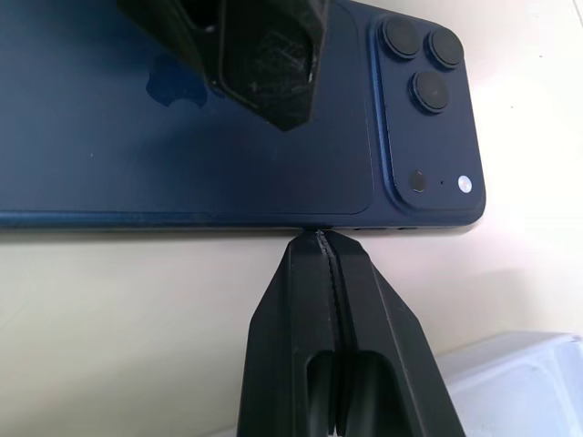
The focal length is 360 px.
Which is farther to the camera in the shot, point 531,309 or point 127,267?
point 531,309

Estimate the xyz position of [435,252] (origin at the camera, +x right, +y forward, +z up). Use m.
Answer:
(0.051, 0.123, -0.012)

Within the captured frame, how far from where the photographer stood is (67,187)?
0.250 ft

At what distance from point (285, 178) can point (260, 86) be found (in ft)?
0.106

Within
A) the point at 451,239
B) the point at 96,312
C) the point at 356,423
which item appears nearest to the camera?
the point at 356,423

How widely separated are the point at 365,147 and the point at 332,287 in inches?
2.03

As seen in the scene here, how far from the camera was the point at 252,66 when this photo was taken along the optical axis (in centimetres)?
6.2

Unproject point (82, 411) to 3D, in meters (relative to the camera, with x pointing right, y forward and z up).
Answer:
(-0.047, 0.081, -0.044)

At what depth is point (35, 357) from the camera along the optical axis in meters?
0.082

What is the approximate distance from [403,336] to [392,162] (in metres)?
0.060

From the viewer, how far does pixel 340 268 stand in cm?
7.3

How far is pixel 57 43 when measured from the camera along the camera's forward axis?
0.081 metres

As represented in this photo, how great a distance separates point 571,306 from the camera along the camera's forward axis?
0.140 meters

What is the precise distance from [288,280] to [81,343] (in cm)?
5.5

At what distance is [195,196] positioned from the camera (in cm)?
8.4

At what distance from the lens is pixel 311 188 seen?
9.6 centimetres

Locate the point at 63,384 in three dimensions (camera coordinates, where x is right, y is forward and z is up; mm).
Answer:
(-51, 81, -38)

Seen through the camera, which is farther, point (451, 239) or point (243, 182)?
point (451, 239)

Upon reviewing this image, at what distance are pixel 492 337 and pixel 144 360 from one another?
11.0 centimetres

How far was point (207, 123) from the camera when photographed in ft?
0.291

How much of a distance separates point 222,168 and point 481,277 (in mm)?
100

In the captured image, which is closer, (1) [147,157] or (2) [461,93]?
(1) [147,157]

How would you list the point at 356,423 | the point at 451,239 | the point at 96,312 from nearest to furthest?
the point at 356,423 < the point at 96,312 < the point at 451,239
